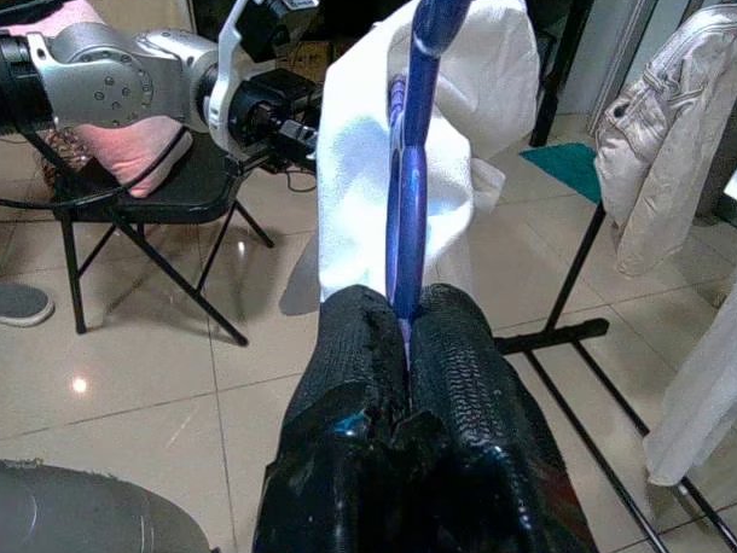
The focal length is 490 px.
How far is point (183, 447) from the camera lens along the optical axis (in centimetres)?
98.4

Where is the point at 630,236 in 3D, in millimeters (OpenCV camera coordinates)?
(427, -66, 788)

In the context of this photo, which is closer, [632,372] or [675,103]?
[675,103]

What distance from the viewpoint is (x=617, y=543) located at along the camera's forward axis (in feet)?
2.836

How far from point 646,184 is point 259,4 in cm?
67.3

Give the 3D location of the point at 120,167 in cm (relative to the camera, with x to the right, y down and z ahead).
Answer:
(-47.2, -20.8, 90.6)

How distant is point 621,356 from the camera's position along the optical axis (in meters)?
1.134

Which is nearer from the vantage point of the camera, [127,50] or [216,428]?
[127,50]

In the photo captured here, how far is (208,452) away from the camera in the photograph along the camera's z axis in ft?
3.200

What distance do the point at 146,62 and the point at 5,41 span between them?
0.239ft

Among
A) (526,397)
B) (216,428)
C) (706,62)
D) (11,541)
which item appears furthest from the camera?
(216,428)

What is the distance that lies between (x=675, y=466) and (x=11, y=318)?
1.455 m

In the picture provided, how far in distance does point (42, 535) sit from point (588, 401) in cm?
103.6

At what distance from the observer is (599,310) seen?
4.043ft

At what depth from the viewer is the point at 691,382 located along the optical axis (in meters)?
0.782

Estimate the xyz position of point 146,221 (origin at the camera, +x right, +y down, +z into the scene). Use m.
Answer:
(-0.439, -0.109, 0.947)

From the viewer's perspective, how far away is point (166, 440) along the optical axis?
993 millimetres

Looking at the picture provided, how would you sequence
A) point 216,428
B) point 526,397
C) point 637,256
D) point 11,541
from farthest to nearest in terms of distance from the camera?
point 216,428, point 637,256, point 11,541, point 526,397

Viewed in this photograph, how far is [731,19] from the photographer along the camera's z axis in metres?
0.624

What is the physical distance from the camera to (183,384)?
42.78 inches

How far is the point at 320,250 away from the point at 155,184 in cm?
92.4

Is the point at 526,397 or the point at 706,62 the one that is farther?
the point at 706,62

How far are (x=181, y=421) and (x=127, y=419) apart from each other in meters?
0.117
